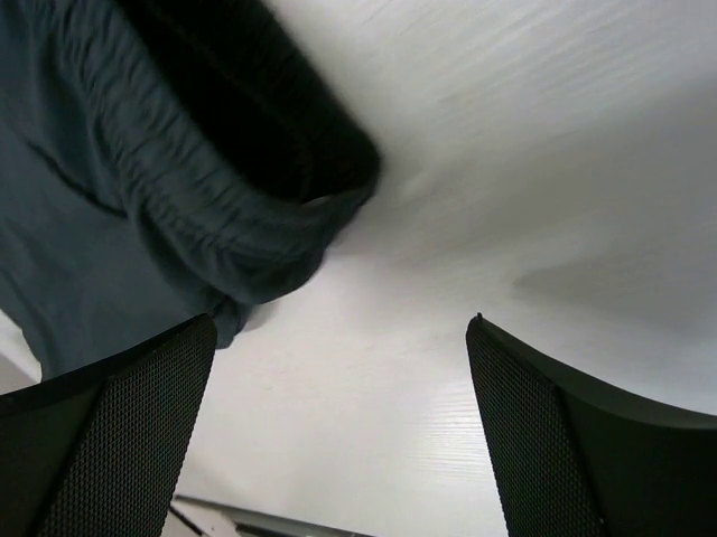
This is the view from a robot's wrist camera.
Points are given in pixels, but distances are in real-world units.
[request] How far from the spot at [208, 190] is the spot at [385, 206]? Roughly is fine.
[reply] 6 centimetres
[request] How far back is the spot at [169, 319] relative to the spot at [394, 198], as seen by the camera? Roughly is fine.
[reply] 12 centimetres
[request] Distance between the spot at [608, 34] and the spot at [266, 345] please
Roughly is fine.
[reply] 23 centimetres
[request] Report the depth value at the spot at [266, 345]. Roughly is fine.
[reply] 27 centimetres
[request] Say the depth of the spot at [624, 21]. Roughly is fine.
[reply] 10 centimetres
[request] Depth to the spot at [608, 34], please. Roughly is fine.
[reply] 10 centimetres
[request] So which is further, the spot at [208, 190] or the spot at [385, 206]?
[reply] the spot at [385, 206]
